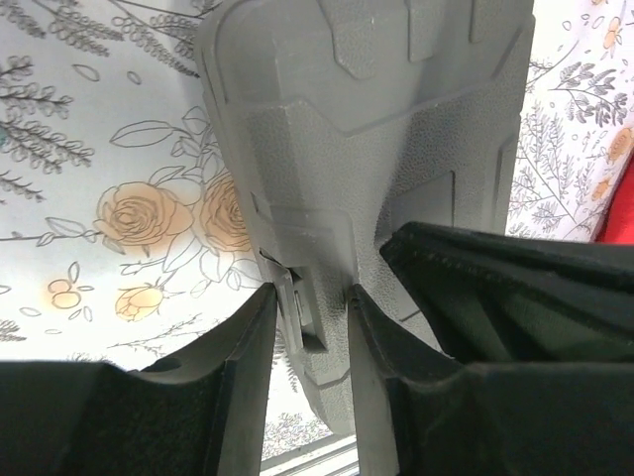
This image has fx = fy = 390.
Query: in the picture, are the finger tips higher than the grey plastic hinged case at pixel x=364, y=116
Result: no
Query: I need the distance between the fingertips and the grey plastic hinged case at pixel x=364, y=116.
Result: roughly 3 in
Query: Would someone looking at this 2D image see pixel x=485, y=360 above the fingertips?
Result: no
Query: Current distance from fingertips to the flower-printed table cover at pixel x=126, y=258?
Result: roughly 3 in
